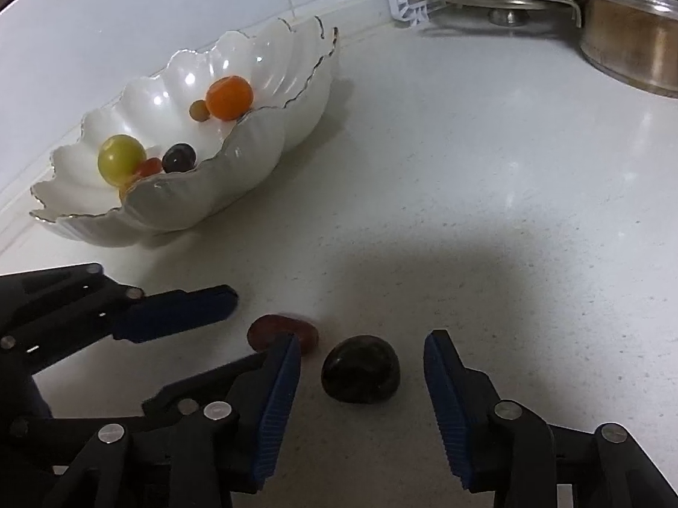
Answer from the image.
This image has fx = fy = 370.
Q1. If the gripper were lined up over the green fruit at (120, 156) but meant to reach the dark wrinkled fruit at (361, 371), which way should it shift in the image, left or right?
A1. right

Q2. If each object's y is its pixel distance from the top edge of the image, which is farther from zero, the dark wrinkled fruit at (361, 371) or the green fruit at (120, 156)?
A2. the dark wrinkled fruit

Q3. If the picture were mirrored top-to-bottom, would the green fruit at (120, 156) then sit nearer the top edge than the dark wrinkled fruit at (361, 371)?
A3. no

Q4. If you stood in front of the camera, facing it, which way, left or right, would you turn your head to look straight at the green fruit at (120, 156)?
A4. right

